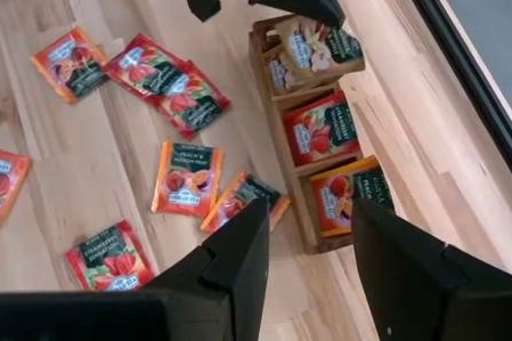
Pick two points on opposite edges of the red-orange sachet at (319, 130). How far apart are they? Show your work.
Real span: about 6.4 cm
Endpoints: (312, 102), (327, 159)
Span in pixels = sqrt((327 - 312)^2 + (159 - 102)^2) = 59 px
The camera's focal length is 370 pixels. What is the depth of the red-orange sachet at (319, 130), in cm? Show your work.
Depth = focal length * real span / span in pixels = 370 * 6.4 / 59 = 40.1 cm
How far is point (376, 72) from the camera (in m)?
0.453
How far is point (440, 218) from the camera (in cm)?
41.1
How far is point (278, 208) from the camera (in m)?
0.398
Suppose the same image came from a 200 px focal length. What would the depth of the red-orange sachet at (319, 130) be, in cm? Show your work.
Depth = focal length * real span / span in pixels = 200 * 6.4 / 59 = 21.7 cm
